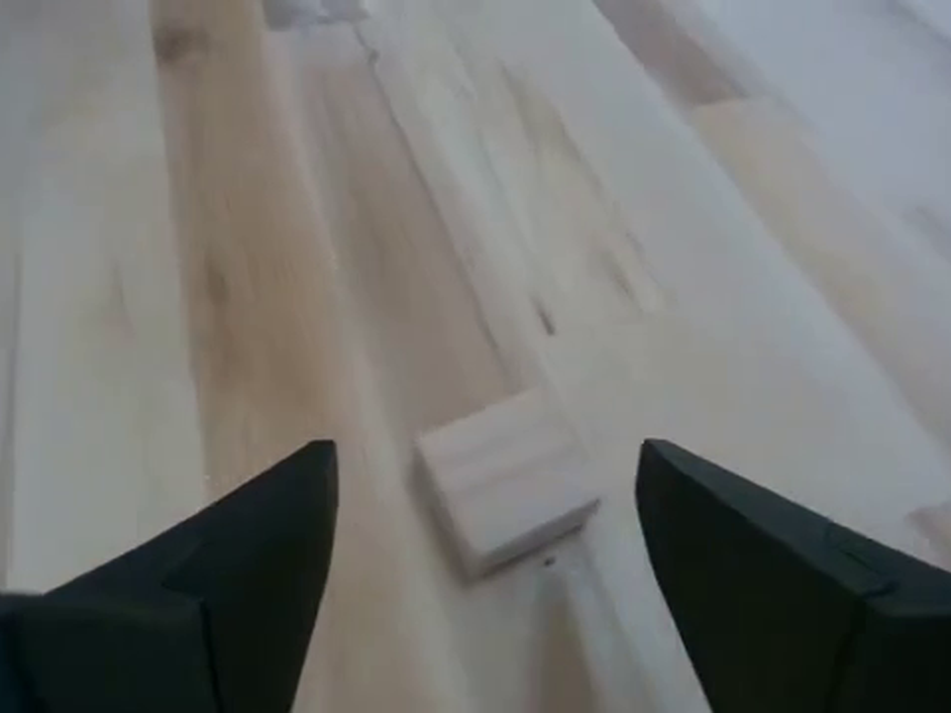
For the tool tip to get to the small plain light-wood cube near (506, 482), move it 0.005 meters right, 0.017 meters down and 0.024 meters forward.
